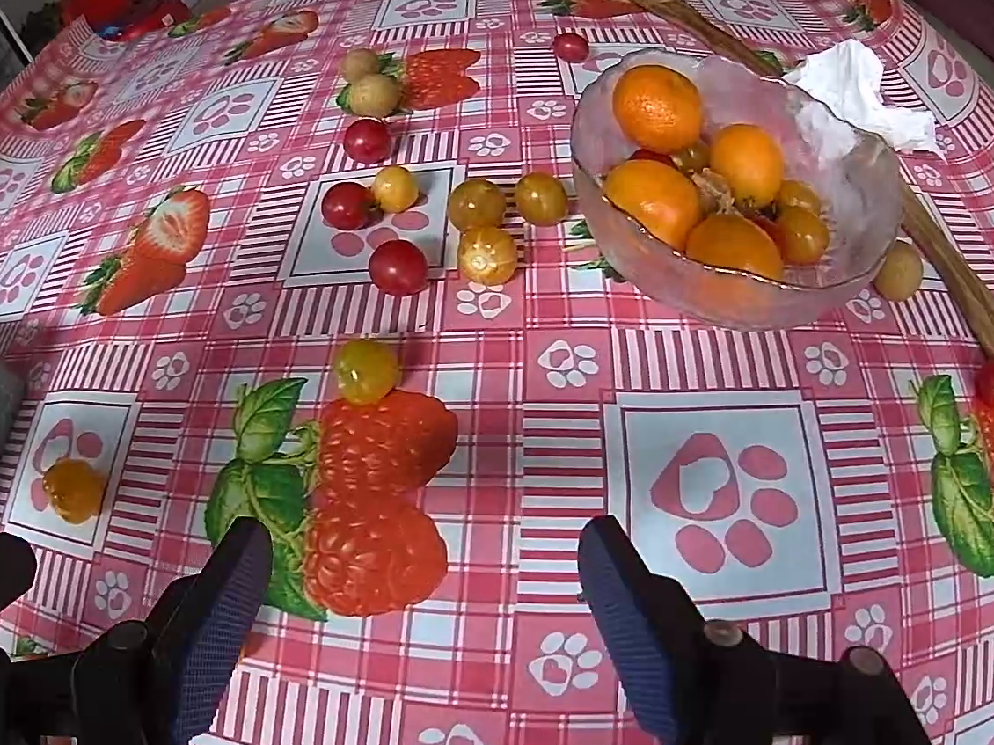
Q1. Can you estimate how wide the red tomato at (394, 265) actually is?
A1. approximately 2.1 cm

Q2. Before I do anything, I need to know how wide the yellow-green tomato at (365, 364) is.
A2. approximately 2.0 cm

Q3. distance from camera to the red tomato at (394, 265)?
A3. approximately 18.9 cm

